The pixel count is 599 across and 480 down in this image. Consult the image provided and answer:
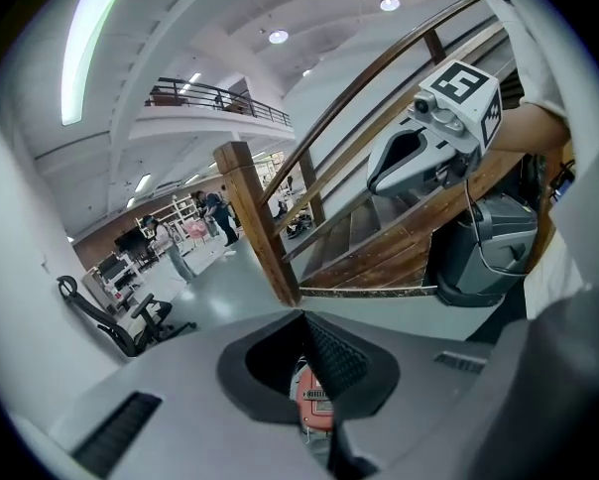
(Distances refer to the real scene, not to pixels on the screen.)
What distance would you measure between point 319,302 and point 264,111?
603.2 cm

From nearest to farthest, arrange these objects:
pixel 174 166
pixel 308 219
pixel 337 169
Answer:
pixel 337 169 < pixel 308 219 < pixel 174 166

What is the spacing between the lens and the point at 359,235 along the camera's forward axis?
1097 millimetres

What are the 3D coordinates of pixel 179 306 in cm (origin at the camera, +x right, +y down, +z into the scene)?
(-159.1, 88.9, 159.0)

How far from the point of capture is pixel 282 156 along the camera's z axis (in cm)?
564.4

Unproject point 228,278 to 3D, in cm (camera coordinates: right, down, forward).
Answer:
(-98.4, 53.0, 193.6)

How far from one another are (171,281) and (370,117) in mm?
4853

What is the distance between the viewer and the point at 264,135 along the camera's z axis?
12.941ft

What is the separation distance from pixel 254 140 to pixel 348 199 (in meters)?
3.815

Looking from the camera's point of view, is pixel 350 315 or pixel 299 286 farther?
pixel 299 286

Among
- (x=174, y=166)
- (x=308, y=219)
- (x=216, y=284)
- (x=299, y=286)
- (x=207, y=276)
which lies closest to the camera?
(x=299, y=286)

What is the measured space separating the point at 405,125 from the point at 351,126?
1943 mm

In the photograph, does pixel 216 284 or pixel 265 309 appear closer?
pixel 265 309

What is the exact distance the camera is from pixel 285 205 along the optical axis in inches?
156.20

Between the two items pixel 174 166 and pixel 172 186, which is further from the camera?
pixel 172 186

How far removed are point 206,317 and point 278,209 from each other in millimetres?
2900

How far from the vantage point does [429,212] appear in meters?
0.646

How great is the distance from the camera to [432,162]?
0.113 m

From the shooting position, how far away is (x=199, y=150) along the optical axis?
10.674 ft

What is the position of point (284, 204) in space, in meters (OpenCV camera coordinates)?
(-0.413, -0.944, 3.928)

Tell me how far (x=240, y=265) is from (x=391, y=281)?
6.487ft

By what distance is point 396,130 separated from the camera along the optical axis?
0.464 ft

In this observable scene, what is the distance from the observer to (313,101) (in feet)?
4.770
